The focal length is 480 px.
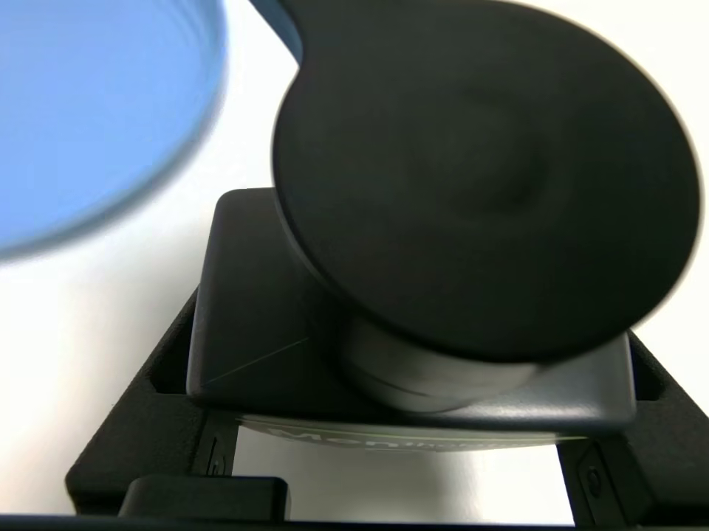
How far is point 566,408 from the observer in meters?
0.070

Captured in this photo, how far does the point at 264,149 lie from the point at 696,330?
0.202m

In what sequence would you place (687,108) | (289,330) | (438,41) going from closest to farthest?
(438,41), (289,330), (687,108)

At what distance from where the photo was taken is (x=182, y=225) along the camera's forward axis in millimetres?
204

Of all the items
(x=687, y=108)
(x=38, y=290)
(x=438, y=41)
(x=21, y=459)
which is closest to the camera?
(x=438, y=41)

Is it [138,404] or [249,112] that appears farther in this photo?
[249,112]

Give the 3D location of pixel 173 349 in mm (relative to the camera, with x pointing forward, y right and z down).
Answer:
(90, -34, 16)

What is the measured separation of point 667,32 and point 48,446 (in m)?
0.369

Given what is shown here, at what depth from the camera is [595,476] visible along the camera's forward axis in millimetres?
78

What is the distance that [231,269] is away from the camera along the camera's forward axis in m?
0.079

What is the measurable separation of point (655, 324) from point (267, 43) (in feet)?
0.754

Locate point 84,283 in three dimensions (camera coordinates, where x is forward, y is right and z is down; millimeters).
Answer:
(189, -108, 7)

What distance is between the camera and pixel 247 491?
0.204 feet

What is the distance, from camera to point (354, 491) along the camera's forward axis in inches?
6.38

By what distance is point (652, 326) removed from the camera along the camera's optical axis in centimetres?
19.7

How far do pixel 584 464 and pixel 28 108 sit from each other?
0.261 m

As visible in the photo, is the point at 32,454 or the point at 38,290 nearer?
the point at 32,454

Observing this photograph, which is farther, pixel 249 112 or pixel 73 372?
pixel 249 112

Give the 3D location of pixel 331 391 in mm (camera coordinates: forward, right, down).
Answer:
(71, -3, 19)

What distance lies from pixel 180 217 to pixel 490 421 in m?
0.171

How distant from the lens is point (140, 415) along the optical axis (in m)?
0.076

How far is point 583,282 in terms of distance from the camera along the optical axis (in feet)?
0.145
